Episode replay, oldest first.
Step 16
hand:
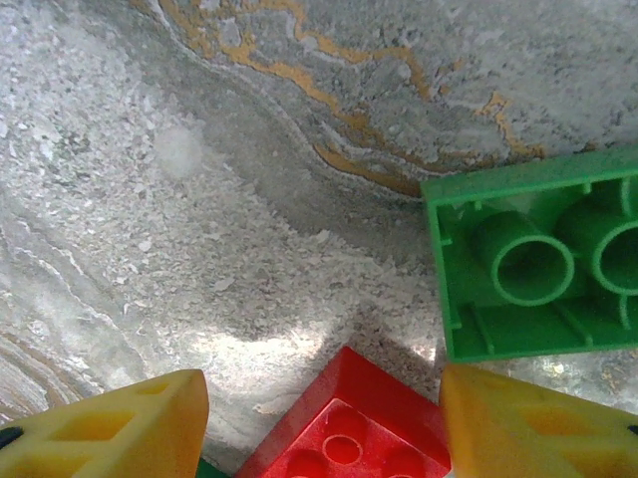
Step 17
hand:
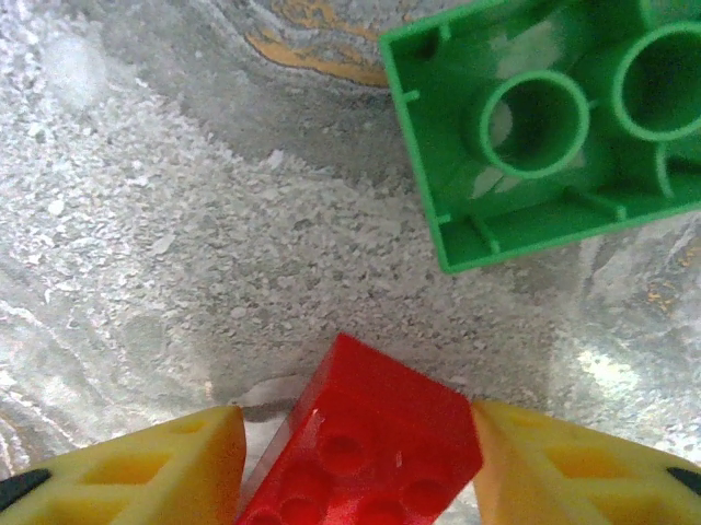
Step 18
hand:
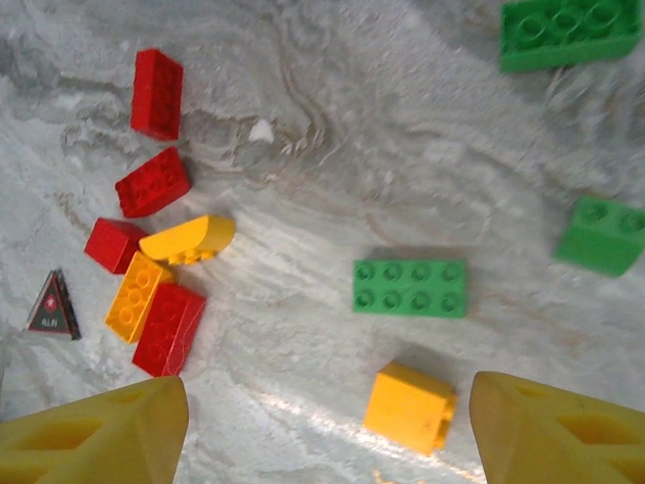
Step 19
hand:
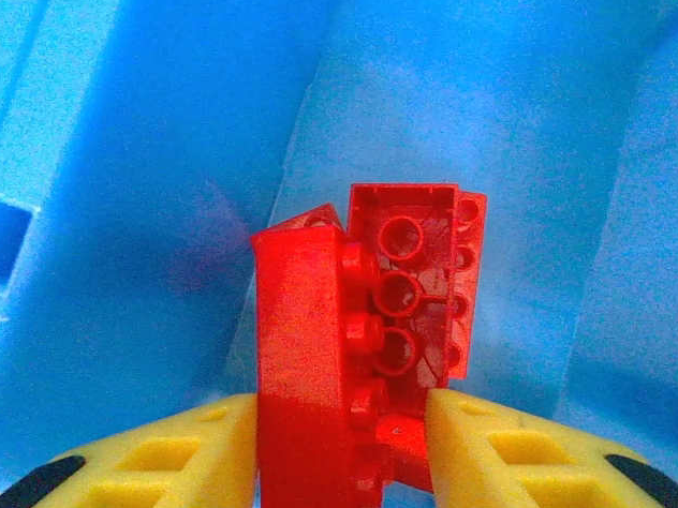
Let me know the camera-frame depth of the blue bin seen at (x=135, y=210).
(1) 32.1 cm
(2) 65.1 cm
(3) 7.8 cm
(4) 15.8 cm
3
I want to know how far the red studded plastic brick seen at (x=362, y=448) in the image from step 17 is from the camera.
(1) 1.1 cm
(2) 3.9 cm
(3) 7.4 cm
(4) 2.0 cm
3
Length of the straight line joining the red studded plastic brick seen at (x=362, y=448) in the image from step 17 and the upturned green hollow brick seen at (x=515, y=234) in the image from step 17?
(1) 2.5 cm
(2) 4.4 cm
2
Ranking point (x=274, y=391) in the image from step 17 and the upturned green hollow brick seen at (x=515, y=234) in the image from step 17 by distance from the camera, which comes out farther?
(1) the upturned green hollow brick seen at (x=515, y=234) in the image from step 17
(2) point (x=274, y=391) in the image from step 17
2
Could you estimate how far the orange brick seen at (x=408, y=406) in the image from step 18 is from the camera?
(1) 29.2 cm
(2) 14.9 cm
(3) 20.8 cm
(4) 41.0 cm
3
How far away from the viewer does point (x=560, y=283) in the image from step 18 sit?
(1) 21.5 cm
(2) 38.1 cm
1
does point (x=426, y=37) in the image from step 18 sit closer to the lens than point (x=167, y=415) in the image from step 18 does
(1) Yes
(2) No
2
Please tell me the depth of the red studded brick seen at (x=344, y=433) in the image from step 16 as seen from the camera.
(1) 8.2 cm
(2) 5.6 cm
1
